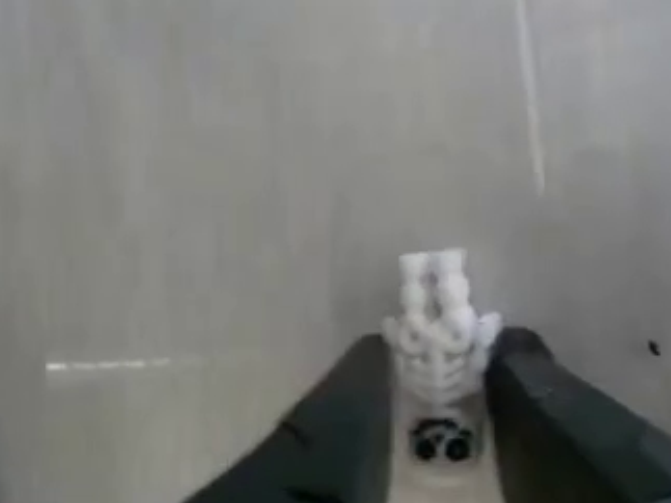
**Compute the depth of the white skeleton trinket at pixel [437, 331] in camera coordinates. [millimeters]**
92

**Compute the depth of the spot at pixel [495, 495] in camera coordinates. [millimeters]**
93

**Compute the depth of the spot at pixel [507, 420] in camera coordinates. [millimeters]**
90

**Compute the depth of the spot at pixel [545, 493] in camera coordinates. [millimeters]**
79

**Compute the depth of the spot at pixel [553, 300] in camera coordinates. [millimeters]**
90

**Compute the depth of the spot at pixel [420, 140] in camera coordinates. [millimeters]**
95

